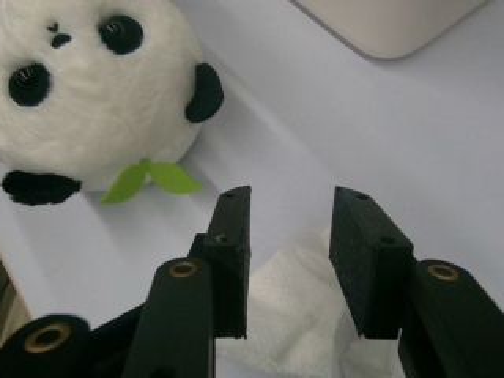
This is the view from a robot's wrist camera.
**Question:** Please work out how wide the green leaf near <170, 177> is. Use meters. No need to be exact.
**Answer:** 0.02 meters or so.

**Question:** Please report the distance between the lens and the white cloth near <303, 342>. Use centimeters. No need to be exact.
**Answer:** About 19 centimeters.

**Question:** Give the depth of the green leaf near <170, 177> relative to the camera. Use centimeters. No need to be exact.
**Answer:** Depth: 20 centimeters.

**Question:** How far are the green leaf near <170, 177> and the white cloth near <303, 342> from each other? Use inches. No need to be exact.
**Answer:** Just about 5 inches.

